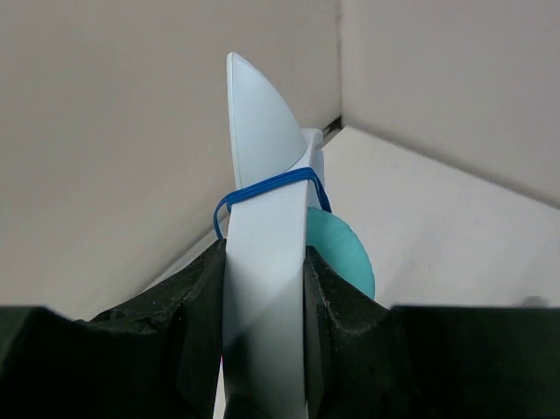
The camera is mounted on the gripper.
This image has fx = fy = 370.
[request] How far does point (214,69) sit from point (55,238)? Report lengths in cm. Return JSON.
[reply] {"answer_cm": 35}
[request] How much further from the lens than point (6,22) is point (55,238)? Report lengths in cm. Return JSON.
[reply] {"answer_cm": 15}
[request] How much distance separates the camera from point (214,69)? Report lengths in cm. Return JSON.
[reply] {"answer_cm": 58}
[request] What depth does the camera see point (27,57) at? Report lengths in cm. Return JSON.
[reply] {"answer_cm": 39}
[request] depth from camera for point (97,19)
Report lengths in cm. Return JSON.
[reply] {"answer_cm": 42}
